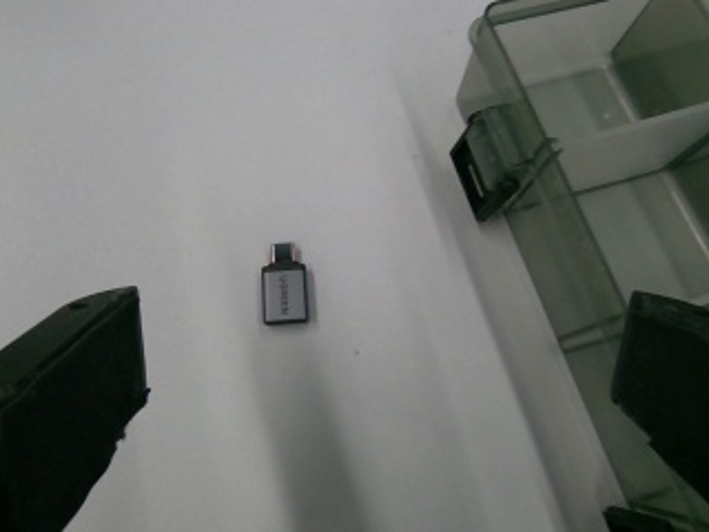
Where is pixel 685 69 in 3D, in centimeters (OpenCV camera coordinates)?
(10.4, -6.2, 15.7)

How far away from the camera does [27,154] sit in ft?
0.562

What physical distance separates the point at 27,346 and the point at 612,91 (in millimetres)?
201

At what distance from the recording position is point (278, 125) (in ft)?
0.584

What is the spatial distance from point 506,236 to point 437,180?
31mm

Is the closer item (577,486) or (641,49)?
(577,486)

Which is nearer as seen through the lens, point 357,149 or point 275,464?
point 275,464

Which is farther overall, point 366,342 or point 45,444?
point 366,342

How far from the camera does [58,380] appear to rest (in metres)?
0.062

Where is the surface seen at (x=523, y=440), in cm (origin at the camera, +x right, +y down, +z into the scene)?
(5.1, 5.3, 14.8)

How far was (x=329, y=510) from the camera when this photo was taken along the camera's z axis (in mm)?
139

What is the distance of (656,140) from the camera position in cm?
14.6

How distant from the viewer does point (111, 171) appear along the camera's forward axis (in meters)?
0.170

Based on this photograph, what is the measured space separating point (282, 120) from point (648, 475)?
0.156 meters

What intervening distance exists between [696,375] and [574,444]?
0.292 feet

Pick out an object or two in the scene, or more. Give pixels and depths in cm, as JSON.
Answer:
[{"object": "small silver adapter", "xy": [284, 293], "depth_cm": 15.2}]

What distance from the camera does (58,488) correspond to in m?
0.062

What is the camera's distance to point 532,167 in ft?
0.442
